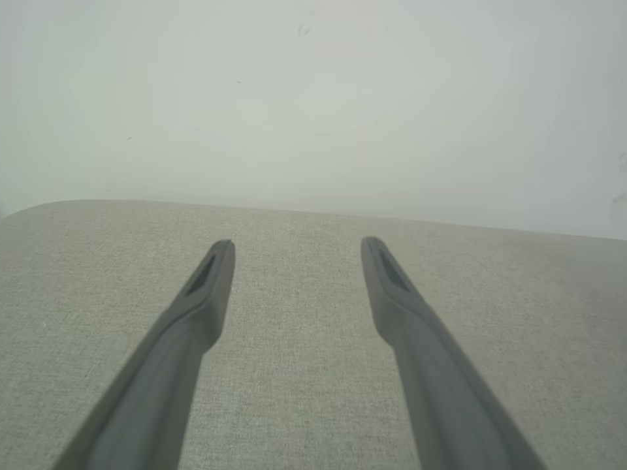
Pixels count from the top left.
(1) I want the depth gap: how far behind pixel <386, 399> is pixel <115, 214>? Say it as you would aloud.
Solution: Twenty-one centimetres
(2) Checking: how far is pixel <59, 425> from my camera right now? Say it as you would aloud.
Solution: Nineteen centimetres
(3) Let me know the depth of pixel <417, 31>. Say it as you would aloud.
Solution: Fifty-three centimetres
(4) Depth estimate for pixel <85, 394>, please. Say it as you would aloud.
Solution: Twenty-one centimetres
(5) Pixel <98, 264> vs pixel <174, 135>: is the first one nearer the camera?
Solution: Yes
